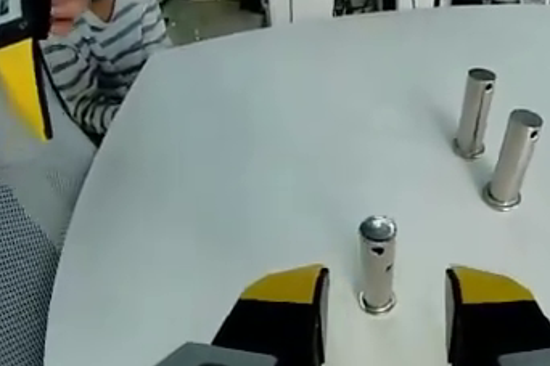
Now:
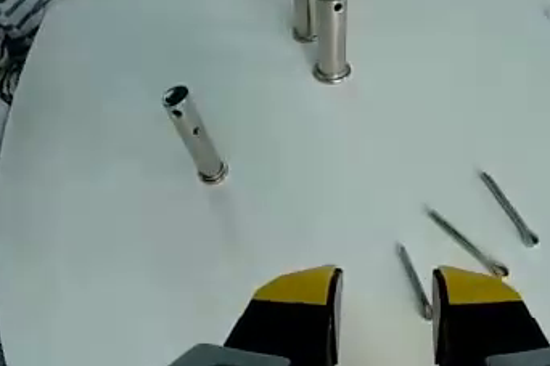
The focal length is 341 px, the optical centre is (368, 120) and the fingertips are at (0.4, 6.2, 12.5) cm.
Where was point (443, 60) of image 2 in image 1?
out of view
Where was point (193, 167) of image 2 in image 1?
[357, 294]
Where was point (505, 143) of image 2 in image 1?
out of view
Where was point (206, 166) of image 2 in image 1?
[378, 298]
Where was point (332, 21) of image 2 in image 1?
[522, 147]
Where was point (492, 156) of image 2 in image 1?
out of view
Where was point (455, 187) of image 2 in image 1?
out of view
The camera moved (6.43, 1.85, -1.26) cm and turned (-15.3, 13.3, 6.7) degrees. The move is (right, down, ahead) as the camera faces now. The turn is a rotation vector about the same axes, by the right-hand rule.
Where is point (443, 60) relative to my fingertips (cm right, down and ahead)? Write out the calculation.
In image 1: out of view, so can't triangulate
Depth ≈ 25.8 cm
Right of the camera ≈ 5.8 cm
Down from the camera ≈ -4.7 cm
Offset = (right, down, depth) − fingertips = (5.8, -4.7, 25.8) − (0.4, 6.2, 12.5) = (5.4, -10.9, 13.3) cm
Between the fingers? no
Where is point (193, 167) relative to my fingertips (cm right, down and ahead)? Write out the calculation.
In image 1: (357, 294)
Lens distortion: too large to triangulate
Depth ≈ 18.2 cm
Right of the camera ≈ -10.4 cm
Down from the camera ≈ 2.8 cm
Offset = (right, down, depth) − fingertips = (-10.4, 2.8, 18.2) − (0.4, 6.2, 12.5) = (-10.8, -3.4, 5.7) cm
Between the fingers? no
